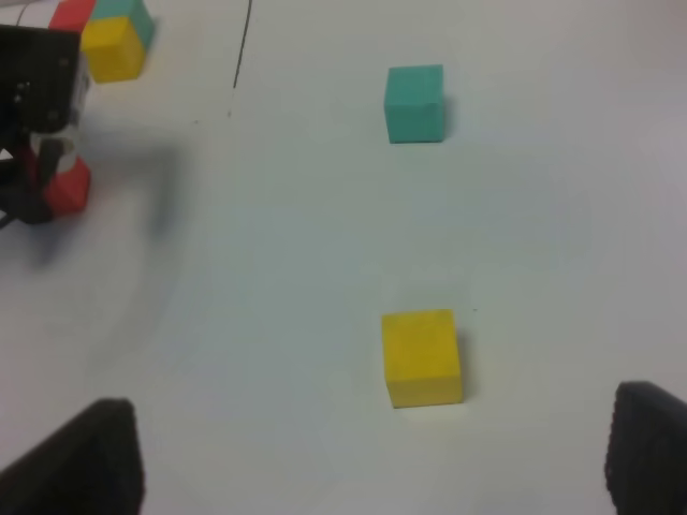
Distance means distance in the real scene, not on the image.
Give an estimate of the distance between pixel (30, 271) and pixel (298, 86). 26.4 centimeters
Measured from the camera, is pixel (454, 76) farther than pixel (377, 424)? Yes
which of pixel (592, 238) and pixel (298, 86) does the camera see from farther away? Pixel (298, 86)
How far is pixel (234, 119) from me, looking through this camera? 55.3 centimeters
